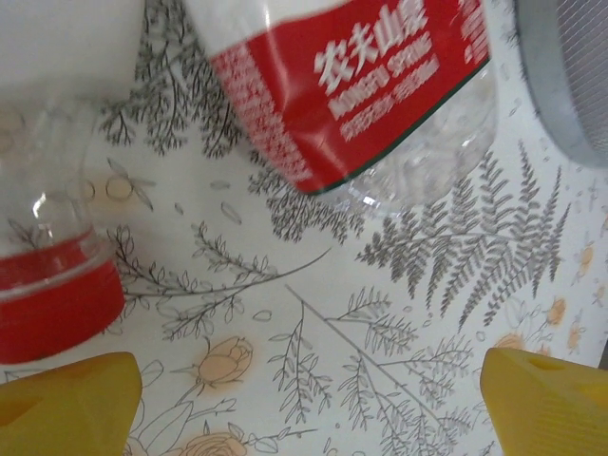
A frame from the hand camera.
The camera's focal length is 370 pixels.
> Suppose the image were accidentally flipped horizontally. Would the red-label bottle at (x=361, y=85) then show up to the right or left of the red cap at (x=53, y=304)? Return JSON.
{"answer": "left"}
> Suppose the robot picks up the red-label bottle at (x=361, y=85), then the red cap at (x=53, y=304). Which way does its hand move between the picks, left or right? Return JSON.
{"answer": "left"}
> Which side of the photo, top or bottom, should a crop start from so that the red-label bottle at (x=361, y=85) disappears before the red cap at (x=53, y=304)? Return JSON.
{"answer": "top"}
